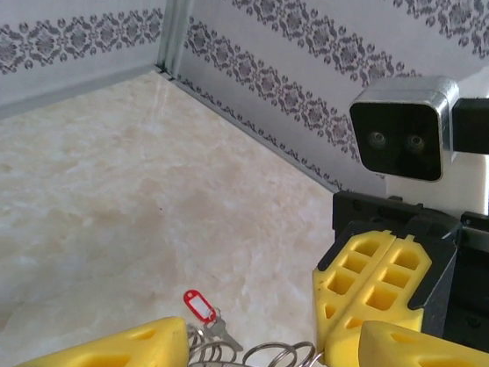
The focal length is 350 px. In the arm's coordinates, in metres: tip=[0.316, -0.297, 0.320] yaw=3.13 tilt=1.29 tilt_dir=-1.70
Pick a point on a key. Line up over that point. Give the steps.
Key: at (199, 306)
Going straight down, the gripper lands: below the image
Offset right in the image ≈ 0.024 m
Offset up in the image ≈ 0.176 m
Image right, in the arm's axes = (cos(yaw), sin(yaw)) = (cos(3.13), sin(3.13)) = (-1.000, 0.012)
Image up, in the arm's axes = (-sin(yaw), cos(yaw)) = (-0.012, -1.000)
Move = offset right × image right + offset up × image up = 0.024 × (-1.000, 0.012) + 0.176 × (-0.012, -1.000) = (-0.026, -0.176) m
New position = tip + move = (0.316, -0.297) + (-0.026, -0.176) = (0.290, -0.473) m
Length of the move = √((-0.026)² + (-0.176)²) = 0.178 m
Lined up already (within 0.02 m)? 0.178 ≥ 0.02, so no
